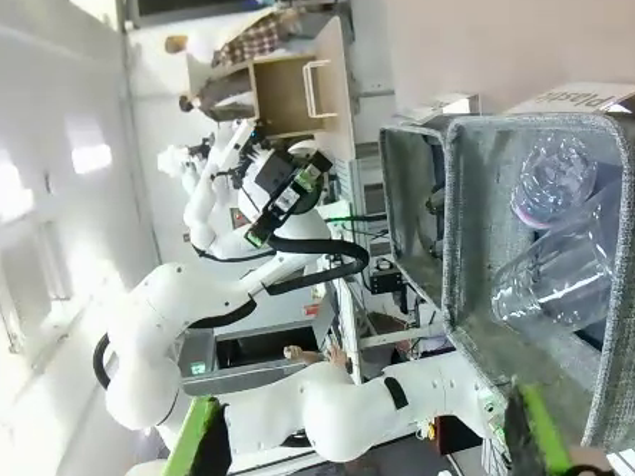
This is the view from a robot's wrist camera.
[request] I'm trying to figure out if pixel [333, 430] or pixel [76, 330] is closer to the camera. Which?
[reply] pixel [333, 430]
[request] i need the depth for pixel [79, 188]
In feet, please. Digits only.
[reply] 12.3
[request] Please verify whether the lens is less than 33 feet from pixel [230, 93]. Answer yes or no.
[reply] yes
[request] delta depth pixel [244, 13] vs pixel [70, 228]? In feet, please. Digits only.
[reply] 5.4
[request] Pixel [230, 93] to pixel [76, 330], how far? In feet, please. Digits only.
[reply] 8.4
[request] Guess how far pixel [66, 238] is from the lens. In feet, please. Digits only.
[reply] 11.3
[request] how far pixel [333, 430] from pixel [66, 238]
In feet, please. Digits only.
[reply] 10.6
